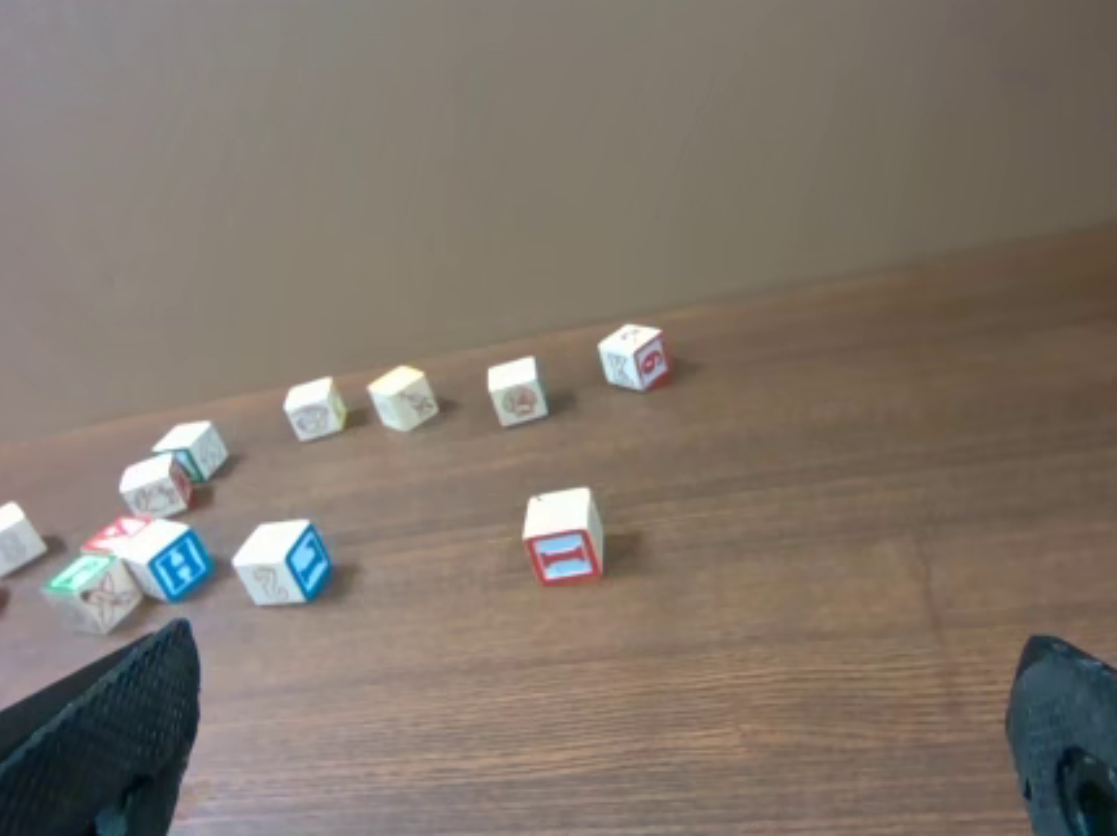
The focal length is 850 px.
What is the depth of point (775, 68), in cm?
54.5
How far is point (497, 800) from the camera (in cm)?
29.3
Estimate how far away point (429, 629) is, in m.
0.379
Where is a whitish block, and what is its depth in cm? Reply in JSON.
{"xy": [3, 536], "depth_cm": 51.3}
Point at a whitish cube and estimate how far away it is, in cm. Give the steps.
Location: (89, 590)
Endpoints: (62, 619), (125, 569)
Size in pixels = sqrt((125 - 62)^2 + (619 - 569)^2) = 80 px
Real size: about 4.0 cm
Depth = focal length * real size / size in pixels = 850 * 4.0 / 80 = 42.5 cm
